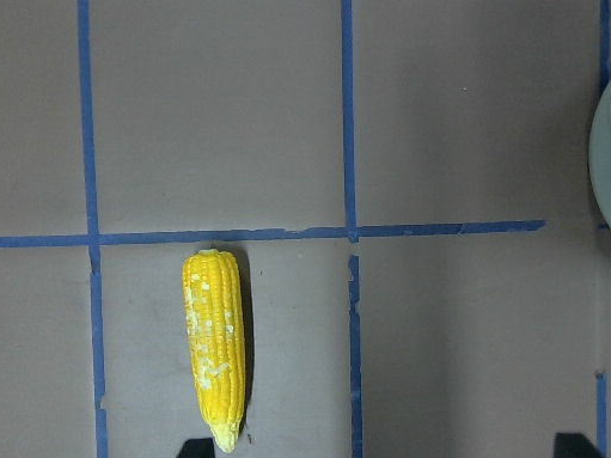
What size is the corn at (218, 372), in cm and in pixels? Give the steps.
True span ≈ 18.9 cm
Edge pixels: (208, 250), (226, 452)
Span in the image = sqrt((226 - 208)^2 + (452 - 250)^2) = 203 px
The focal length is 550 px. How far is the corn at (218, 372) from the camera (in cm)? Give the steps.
Distance from the camera = focal length * true span / span in the image = 550 * 18.9 / 203 = 51.2 cm
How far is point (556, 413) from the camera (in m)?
0.54
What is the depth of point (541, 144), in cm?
52.8
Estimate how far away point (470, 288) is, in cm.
53.3
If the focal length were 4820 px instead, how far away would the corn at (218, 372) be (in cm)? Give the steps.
Distance from the camera = focal length * true span / span in the image = 4820 * 18.9 / 203 = 448.8 cm
